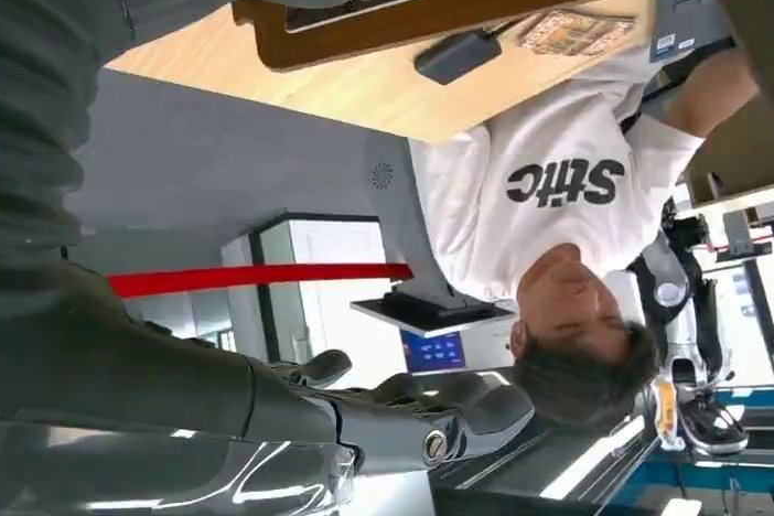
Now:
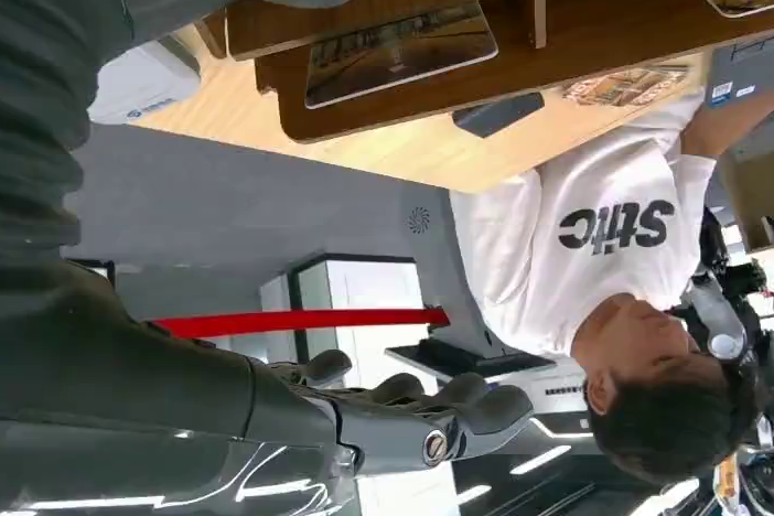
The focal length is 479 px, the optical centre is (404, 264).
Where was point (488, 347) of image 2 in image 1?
[451, 299]
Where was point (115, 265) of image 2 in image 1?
hidden
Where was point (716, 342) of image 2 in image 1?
[661, 290]
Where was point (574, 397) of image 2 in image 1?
hidden
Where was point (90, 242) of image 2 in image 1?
hidden
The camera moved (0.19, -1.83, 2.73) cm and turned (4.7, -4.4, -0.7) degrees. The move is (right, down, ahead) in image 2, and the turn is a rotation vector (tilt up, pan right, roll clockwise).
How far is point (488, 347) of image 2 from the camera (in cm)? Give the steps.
Match in image 1: (451, 299)
Lens distortion: small
Without the rotation = (451, 299) rotated by (-4.7, 4.4, 0.7) degrees = (488, 340)
Shift in y = 340 - 347 = -7 px, too small to triangulate
Depth by eye ≈ 141.0 cm
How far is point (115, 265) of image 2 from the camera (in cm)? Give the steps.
Match in image 1: hidden, so can't triangulate
Depth by eye ≈ 303.3 cm
